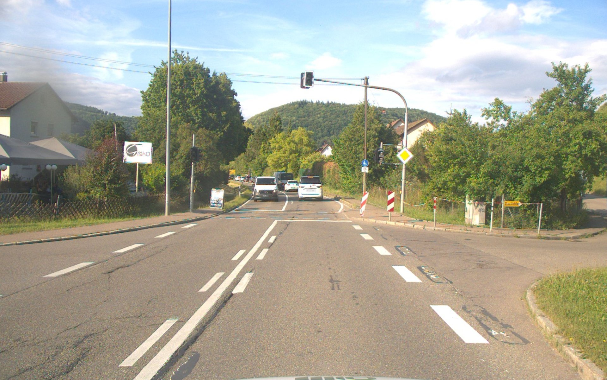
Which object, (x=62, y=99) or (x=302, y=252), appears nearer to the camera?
(x=302, y=252)

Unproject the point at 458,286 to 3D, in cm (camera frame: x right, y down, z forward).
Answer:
(226, 142, 767)

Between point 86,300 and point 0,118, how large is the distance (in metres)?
42.5

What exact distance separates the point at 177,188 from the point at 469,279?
27.4 meters

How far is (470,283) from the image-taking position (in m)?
8.02

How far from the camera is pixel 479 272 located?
9.07 meters

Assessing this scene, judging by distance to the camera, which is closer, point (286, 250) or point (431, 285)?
point (431, 285)

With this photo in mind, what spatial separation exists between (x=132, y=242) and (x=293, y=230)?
5.00 metres

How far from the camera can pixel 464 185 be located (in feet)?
70.1

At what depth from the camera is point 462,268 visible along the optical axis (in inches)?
371

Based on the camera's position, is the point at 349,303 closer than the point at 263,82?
Yes

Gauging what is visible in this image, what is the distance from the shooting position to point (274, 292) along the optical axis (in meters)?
7.24

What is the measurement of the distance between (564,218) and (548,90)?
203 inches

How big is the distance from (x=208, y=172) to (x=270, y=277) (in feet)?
109

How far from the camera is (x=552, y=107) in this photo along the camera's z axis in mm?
21709

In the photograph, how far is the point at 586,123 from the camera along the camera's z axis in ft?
65.1

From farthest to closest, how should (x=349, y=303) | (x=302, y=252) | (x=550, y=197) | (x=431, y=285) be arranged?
(x=550, y=197) > (x=302, y=252) > (x=431, y=285) > (x=349, y=303)

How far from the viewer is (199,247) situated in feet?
40.3

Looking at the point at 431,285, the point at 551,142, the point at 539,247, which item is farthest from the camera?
the point at 551,142

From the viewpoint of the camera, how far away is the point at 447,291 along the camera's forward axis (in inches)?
284

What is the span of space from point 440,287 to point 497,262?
3.73 metres

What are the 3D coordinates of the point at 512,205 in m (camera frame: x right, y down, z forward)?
(8.03, 0.69, 20.08)

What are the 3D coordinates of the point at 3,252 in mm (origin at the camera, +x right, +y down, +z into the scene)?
(-7262, 1494, 12164)
